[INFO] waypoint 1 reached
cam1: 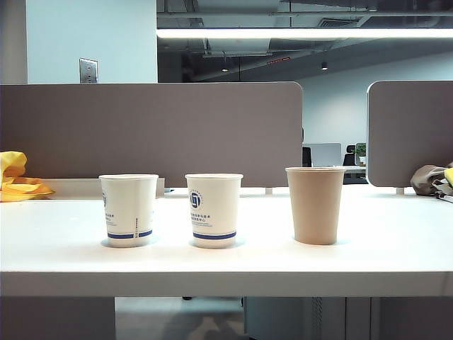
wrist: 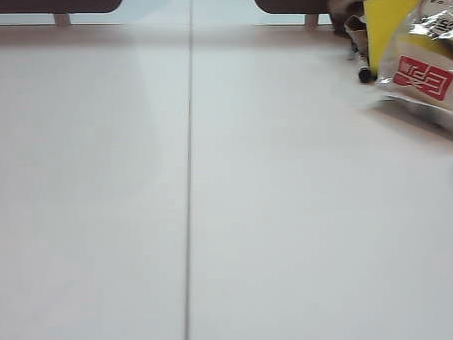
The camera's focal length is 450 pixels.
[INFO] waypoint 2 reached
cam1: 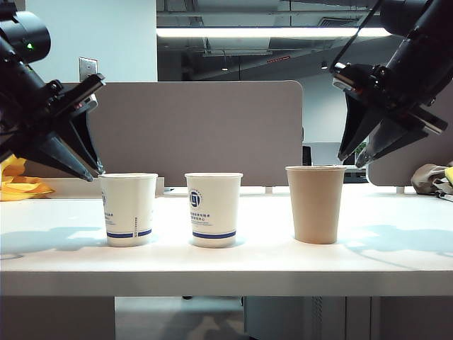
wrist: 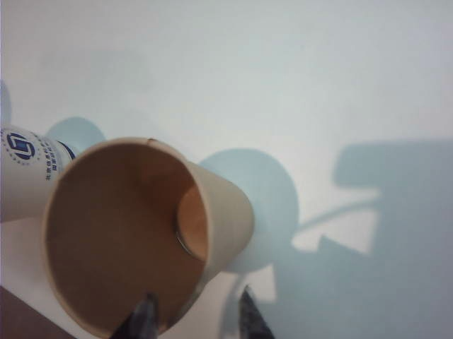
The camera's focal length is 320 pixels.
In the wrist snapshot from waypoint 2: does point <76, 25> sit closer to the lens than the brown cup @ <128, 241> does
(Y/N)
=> N.
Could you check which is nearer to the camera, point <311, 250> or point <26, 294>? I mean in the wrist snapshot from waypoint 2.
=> Point <311, 250>.
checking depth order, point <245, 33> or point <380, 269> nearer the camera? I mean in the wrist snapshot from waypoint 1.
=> Point <380, 269>.
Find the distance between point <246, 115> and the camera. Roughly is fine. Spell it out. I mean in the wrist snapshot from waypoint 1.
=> Forty-eight centimetres.
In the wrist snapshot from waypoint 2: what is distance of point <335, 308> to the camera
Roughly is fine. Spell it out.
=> Eighteen centimetres.
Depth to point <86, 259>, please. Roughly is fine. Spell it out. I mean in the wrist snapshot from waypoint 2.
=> Fourteen centimetres.
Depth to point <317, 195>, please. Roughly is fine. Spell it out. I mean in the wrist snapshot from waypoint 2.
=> Nineteen centimetres.
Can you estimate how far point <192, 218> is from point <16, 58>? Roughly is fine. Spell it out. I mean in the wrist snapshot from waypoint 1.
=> Forty-two centimetres.
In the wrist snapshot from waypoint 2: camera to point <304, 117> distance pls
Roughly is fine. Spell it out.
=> Twenty centimetres.
